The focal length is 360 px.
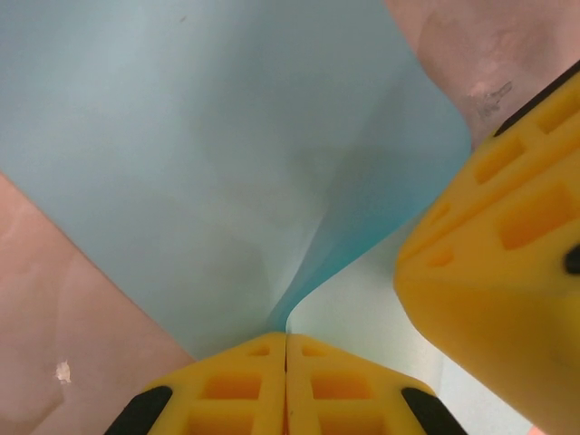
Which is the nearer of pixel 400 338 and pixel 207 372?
pixel 207 372

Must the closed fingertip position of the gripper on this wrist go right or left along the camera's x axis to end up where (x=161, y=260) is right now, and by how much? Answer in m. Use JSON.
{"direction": "left", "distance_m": 0.030}

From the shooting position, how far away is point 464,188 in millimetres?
75

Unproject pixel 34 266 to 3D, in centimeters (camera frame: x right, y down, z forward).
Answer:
(-5.4, 1.0, 7.6)

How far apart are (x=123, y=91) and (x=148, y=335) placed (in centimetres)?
5.6

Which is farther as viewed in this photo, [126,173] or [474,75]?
[474,75]

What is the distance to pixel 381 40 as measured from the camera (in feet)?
0.304

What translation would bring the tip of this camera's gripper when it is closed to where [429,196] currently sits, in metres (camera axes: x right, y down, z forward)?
(0.041, -0.041, 0.008)

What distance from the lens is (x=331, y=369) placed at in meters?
0.071

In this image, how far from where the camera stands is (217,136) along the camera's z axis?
84 mm

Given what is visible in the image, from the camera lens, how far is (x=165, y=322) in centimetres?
8.5

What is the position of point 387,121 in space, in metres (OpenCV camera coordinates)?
(0.028, -0.027, 0.096)

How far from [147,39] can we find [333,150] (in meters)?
0.050

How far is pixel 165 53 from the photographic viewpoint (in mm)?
79

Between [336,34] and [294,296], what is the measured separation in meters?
0.068

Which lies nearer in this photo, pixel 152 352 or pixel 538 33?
pixel 152 352

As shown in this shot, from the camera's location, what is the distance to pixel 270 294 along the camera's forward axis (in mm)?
92

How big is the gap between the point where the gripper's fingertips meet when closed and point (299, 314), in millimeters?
10

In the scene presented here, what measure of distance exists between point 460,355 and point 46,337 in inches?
3.38

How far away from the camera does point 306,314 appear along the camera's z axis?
96 millimetres

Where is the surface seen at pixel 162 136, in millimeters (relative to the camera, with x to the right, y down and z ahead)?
(-28, -19, 81)

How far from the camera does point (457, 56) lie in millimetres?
99

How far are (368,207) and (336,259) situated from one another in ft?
0.055
